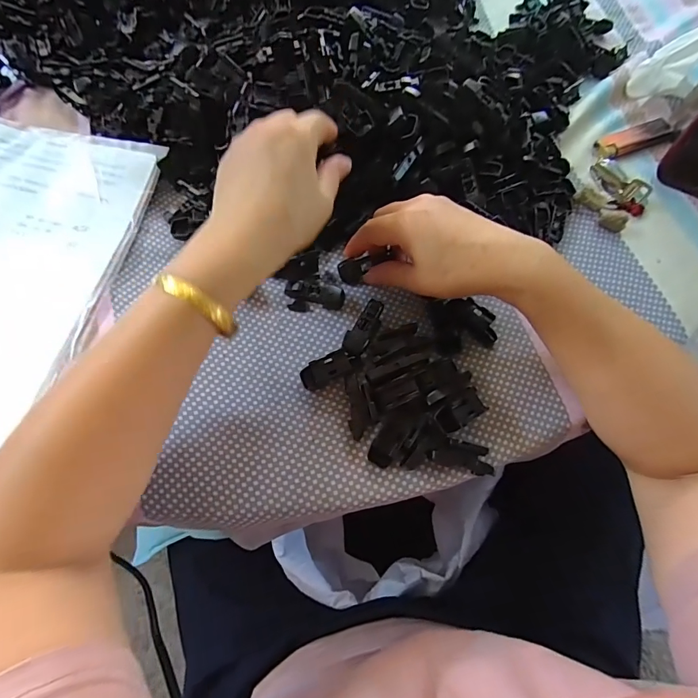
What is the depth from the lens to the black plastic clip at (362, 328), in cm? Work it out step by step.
Edge pixels: (383, 304), (348, 352)
Real size across the view ~ 4.6 cm
Size in pixels = sqrt((383 - 348)**2 + (352 - 304)**2) = 59 px
Focal length ~ 410 px
Depth = focal length * real size / size in pixels = 410 * 4.6 / 59 = 32.0 cm
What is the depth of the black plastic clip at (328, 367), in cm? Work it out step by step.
Edge pixels: (303, 385), (356, 357)
Real size across the view ~ 4.4 cm
Size in pixels = sqrt((356 - 303)**2 + (385 - 357)**2) = 60 px
Depth = focal length * real size / size in pixels = 410 * 4.4 / 60 = 30.1 cm
